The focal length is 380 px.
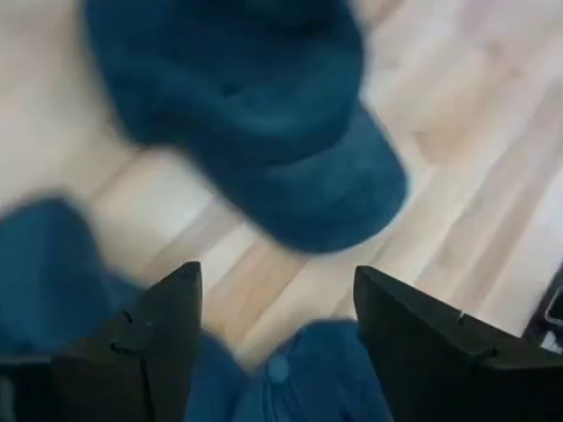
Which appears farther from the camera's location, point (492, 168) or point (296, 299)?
point (492, 168)

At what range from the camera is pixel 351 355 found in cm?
28.9

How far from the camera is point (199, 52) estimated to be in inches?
9.95

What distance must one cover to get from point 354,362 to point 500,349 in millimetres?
244

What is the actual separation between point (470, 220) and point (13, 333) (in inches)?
16.16

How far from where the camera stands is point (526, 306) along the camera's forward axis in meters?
0.44

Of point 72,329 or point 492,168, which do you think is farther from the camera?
point 492,168

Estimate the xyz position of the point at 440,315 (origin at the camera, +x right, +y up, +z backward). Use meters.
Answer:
(0.031, -0.020, -0.076)

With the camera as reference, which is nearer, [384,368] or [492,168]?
[384,368]

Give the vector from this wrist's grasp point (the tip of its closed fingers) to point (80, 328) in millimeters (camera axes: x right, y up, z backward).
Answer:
(-115, -47, -96)

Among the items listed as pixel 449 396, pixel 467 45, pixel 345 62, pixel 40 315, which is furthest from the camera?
pixel 467 45

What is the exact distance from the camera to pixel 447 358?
0.07 metres

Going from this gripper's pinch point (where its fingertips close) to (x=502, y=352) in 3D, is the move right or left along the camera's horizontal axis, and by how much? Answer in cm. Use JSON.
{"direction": "right", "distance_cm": 3.4}

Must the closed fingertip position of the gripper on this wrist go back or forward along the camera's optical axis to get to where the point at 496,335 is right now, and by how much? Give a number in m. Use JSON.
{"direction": "back", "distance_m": 0.041}

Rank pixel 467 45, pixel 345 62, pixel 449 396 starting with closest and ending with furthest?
1. pixel 449 396
2. pixel 345 62
3. pixel 467 45

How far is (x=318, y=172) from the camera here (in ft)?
0.91

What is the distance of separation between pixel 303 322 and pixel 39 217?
209 mm

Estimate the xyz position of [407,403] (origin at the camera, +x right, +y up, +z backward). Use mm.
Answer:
(26, -40, -80)

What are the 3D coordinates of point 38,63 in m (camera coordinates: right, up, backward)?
(-0.157, 0.095, -0.231)

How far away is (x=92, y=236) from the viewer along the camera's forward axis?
0.23 m

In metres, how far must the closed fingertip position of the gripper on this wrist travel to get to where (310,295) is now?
0.21

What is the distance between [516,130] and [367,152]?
0.830ft

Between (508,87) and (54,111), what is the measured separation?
46.4cm

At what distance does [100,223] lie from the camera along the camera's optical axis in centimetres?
24.4

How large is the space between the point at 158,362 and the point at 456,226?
1.283 ft

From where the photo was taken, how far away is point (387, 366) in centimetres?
8.9

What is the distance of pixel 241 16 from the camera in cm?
26.6
